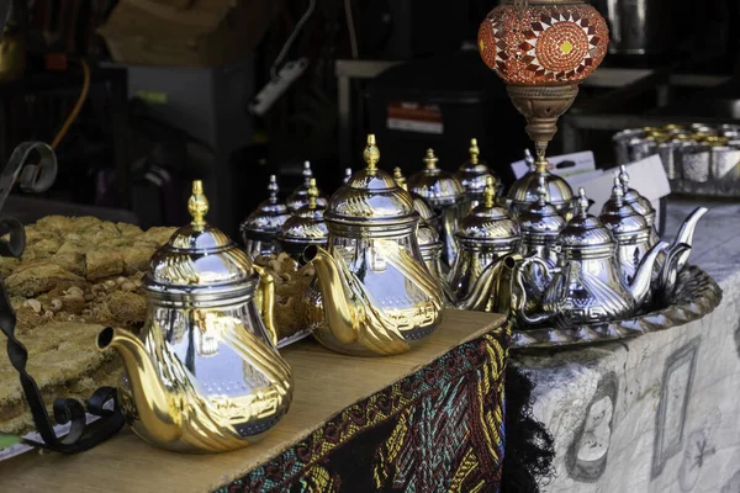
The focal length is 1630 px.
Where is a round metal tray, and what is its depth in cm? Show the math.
Position in the image: (682, 312)
Endpoints: (512, 346), (719, 292)
Span in the image = sqrt((719 - 512)^2 + (346 - 292)^2) = 214 px
Actual span ≈ 25.4 cm
Distance = focal length * actual span / span in the image = 1630 * 25.4 / 214 = 193.5 cm
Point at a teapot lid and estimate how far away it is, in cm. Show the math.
Position in the image: (199, 258)
Endpoints: (149, 265), (243, 252)
Span in the image = sqrt((243 - 149)^2 + (265 - 252)^2) = 95 px
Actual span ≈ 8.2 cm
Distance = focal length * actual span / span in the image = 1630 * 8.2 / 95 = 140.7 cm
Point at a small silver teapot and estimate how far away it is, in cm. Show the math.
Position in the image: (588, 277)
Endpoints: (524, 322), (662, 242)
Span in the image = sqrt((662 - 524)^2 + (322 - 242)^2) = 160 px
Actual span ≈ 19.0 cm
Distance = focal length * actual span / span in the image = 1630 * 19.0 / 160 = 193.6 cm
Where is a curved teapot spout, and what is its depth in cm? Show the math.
Position in the image: (144, 386)
Endpoints: (110, 327), (174, 440)
Span in the image = sqrt((174 - 110)^2 + (440 - 327)^2) = 130 px
Actual span ≈ 11.0 cm
Distance = focal length * actual span / span in the image = 1630 * 11.0 / 130 = 137.9 cm
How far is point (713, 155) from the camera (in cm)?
277.0
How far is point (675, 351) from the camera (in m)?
2.061
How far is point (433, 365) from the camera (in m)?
1.614
